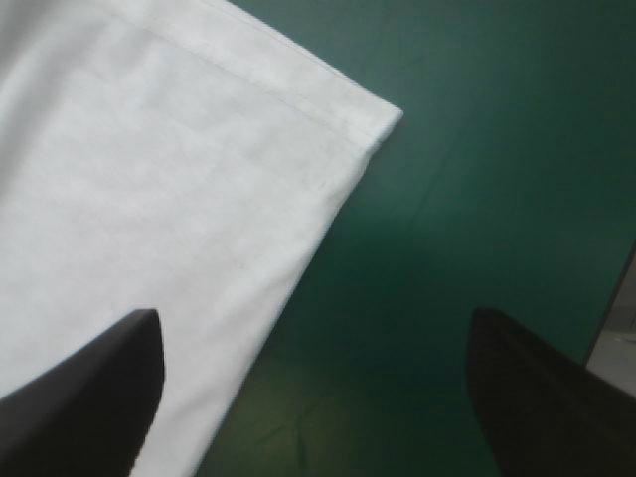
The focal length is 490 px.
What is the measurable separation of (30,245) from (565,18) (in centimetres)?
25.2

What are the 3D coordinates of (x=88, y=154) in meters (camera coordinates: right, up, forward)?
(-0.098, 0.026, 0.217)

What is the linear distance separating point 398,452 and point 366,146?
13.9 centimetres

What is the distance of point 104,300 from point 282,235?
0.08m

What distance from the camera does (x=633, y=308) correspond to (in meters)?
0.22

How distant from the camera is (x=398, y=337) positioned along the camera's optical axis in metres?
0.22

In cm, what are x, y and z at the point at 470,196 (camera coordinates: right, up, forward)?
(6.9, 0.8, 21.6)

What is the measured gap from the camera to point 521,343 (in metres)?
0.10

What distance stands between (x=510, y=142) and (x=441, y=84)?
3.9 centimetres

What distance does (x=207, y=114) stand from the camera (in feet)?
0.71

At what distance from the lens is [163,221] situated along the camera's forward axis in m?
0.22

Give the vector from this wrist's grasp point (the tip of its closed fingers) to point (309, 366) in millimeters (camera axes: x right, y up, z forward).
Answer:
(-4, -37, 102)

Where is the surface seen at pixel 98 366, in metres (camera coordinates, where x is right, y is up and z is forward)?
(-0.038, -0.027, 0.089)

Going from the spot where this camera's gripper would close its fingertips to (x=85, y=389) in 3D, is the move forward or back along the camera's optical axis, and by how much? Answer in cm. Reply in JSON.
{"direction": "back", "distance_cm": 3.6}

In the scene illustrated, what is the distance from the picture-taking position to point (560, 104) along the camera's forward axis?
0.705ft

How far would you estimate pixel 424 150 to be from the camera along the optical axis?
216 millimetres

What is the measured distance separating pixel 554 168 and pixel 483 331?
0.14 meters

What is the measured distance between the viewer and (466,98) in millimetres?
215

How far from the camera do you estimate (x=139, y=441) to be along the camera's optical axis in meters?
0.11

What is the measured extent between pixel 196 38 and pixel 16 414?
178 millimetres

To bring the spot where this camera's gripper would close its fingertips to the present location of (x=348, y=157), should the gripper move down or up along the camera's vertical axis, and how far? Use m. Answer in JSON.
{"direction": "up", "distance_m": 0.057}

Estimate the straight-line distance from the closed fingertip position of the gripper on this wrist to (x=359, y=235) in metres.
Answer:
0.10
